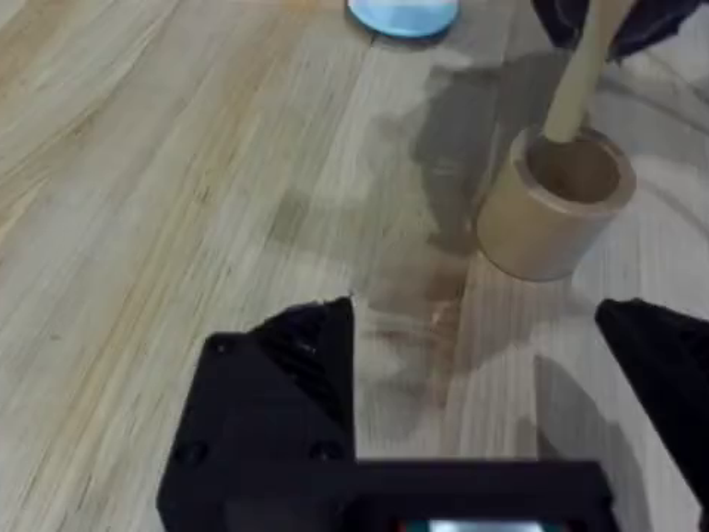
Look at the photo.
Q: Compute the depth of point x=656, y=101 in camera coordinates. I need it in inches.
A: about 14.4 in
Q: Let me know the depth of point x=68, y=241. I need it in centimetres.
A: about 27.0 cm
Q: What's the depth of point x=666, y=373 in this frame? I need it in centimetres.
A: about 14.3 cm
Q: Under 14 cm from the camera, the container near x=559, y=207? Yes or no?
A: no
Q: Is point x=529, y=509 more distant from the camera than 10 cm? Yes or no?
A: no
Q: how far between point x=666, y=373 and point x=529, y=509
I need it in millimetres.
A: about 81 mm
